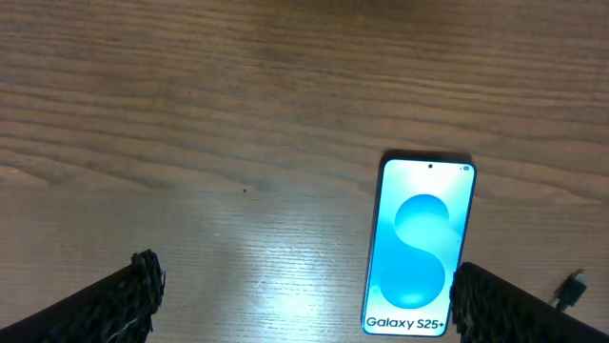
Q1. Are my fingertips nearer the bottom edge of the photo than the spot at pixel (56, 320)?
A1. no

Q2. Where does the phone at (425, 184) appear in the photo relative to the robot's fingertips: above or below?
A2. above

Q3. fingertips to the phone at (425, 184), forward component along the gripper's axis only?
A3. 142mm

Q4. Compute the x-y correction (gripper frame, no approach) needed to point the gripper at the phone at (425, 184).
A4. 93mm to the right, 43mm down

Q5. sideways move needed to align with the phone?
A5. 93mm to the right

